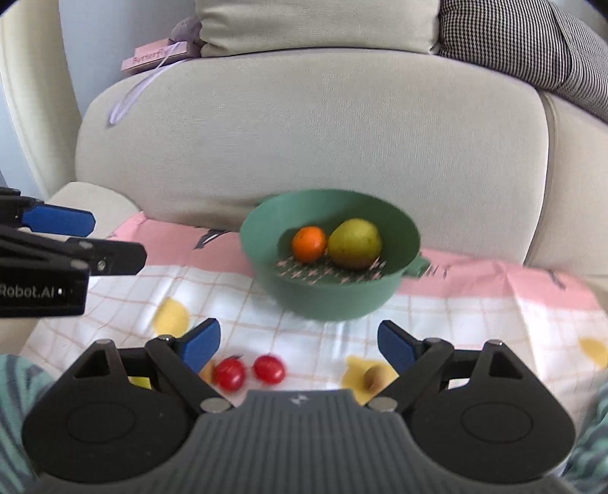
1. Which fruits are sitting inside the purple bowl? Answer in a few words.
The bowl is green, not purple.
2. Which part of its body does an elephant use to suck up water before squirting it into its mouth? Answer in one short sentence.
An elephant uses its trunk.
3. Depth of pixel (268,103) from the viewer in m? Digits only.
0.374
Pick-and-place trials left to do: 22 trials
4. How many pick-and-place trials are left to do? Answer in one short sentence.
There are 22 trials left to do.
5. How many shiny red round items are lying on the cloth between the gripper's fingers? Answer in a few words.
Two red items
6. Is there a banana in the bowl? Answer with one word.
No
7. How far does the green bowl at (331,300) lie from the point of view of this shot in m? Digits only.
0.239
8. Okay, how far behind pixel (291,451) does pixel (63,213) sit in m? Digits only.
0.091
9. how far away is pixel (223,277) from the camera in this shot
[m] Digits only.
0.360
